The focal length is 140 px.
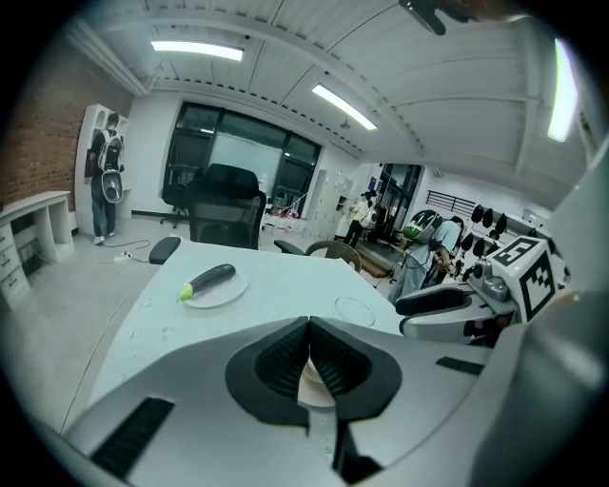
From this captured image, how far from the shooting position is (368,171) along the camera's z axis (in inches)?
164.33

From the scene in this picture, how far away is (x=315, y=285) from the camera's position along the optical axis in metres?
0.46

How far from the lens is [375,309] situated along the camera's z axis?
0.41 metres

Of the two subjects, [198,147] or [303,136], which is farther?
[303,136]

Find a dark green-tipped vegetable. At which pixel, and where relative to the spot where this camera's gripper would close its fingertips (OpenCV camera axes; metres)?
(211, 279), offset (-0.227, 0.024, 0.181)

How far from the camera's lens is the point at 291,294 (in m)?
0.38

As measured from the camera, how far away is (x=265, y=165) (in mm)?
3189

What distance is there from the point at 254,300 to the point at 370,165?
516.1cm

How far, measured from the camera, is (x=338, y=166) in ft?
12.07

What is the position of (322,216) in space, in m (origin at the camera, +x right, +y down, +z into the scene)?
(0.370, -0.737, 3.592)

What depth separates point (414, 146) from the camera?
6.820 feet

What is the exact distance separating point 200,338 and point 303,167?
13.505ft

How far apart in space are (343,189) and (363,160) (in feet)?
4.19

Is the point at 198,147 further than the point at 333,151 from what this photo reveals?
No

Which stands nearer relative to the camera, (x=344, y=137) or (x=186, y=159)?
(x=186, y=159)

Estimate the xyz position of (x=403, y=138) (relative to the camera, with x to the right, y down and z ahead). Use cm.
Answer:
(178.1, -198.4, 200.0)

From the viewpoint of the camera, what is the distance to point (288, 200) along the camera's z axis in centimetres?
378.7

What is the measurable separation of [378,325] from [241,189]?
0.96 metres
